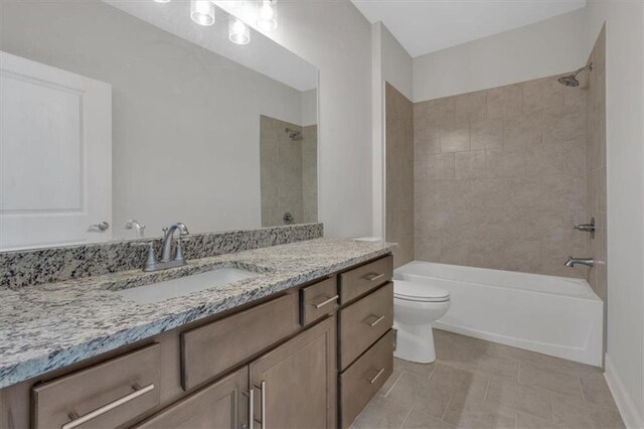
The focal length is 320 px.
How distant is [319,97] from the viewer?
2045 mm

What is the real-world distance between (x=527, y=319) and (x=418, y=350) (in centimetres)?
87

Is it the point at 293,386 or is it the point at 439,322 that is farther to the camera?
the point at 439,322

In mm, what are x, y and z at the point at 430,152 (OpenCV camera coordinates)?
(1117, -639, 3260)

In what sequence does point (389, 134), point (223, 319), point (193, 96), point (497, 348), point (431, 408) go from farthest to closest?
point (389, 134) → point (497, 348) → point (431, 408) → point (193, 96) → point (223, 319)

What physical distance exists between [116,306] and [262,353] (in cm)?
41

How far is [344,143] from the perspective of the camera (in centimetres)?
230

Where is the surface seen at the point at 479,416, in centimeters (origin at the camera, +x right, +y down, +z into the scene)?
(78, 100, 157)

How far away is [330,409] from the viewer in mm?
1244

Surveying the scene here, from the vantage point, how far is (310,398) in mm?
1123

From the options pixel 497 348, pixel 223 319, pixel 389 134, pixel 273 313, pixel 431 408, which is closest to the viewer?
pixel 223 319

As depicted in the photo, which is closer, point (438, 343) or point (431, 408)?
point (431, 408)

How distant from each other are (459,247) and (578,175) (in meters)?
1.11

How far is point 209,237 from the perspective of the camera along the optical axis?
1352 millimetres

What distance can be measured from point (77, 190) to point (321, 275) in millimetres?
841

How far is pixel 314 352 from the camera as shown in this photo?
1.13 meters

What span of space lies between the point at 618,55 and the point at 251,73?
1941 millimetres

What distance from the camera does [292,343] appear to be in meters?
1.02

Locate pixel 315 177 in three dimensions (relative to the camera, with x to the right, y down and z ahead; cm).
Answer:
(-4, -23, 201)

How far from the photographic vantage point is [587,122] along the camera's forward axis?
8.24 ft

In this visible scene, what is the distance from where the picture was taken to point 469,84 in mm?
3037

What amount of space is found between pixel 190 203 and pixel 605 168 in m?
2.37

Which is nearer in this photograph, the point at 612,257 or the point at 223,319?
the point at 223,319
